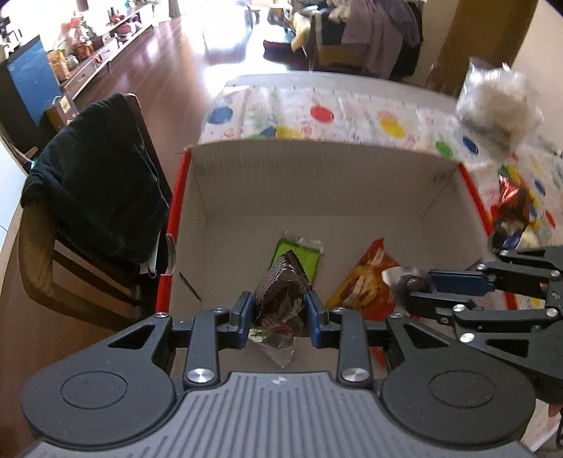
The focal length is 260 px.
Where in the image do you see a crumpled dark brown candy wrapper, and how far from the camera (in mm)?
(282,292), 133 mm

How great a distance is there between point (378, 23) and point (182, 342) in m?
1.954

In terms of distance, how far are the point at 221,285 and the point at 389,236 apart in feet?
0.646

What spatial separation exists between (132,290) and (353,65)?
6.406ft

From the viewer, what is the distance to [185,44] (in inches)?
90.77

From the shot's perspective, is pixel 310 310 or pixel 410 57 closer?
pixel 310 310

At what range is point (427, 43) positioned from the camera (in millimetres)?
1434

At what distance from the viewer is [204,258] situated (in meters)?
0.268

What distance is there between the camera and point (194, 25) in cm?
272.1

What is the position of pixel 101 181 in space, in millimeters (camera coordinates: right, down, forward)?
(-323, -98, 396)

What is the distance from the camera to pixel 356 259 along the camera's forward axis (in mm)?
275

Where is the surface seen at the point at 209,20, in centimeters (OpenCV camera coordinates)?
(-87.4, -273.6, 245.6)

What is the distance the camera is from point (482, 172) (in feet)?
1.223

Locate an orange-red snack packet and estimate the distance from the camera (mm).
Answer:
(366, 278), 224 mm

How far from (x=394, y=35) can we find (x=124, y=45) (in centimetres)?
283.0

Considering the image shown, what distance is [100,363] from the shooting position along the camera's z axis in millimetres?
56

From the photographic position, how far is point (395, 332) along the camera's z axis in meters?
0.081

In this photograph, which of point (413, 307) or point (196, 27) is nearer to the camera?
point (413, 307)

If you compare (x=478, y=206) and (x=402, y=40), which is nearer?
(x=478, y=206)
